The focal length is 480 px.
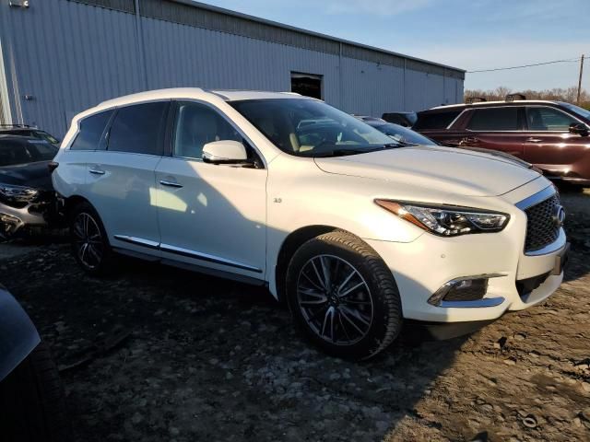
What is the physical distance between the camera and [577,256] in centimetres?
492

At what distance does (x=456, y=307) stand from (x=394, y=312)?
340mm

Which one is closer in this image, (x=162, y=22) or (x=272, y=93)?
(x=272, y=93)

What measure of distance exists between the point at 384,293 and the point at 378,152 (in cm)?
116

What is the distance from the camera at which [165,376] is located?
2.96m

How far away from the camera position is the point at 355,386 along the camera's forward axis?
276 cm

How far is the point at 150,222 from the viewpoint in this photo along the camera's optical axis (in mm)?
4031

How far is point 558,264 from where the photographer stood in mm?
2943

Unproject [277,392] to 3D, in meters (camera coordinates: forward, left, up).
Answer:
(2.74, 0.10, -0.98)

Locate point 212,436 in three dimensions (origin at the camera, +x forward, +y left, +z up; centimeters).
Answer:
(238, 41, -107)

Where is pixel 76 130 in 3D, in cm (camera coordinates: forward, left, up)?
(498, 226, 94)

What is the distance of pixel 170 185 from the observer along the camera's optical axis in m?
3.80

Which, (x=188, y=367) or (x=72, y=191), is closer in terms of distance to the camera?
(x=188, y=367)

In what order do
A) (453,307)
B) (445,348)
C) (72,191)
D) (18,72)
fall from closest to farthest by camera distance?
(453,307)
(445,348)
(72,191)
(18,72)

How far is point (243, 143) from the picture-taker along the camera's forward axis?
345 centimetres

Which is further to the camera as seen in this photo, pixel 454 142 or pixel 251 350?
pixel 454 142

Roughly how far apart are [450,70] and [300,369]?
3665 centimetres

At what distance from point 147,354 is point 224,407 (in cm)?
88

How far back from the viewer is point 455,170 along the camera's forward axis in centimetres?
298

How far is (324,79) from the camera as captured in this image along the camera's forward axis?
72.6 feet

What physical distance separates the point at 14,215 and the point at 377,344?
5.28 m

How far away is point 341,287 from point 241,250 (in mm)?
836

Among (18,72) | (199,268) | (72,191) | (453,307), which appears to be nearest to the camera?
(453,307)
